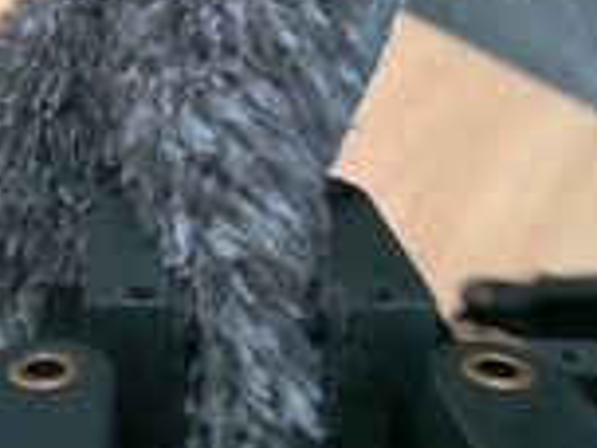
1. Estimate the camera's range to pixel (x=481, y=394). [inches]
~2.9 inches
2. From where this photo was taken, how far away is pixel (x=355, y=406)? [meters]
~0.085 meters
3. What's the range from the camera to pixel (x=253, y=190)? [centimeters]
~9.4 centimeters
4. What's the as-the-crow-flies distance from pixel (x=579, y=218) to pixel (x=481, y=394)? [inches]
~12.7 inches
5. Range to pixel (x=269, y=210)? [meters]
~0.094 meters
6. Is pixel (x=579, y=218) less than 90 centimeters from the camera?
Yep
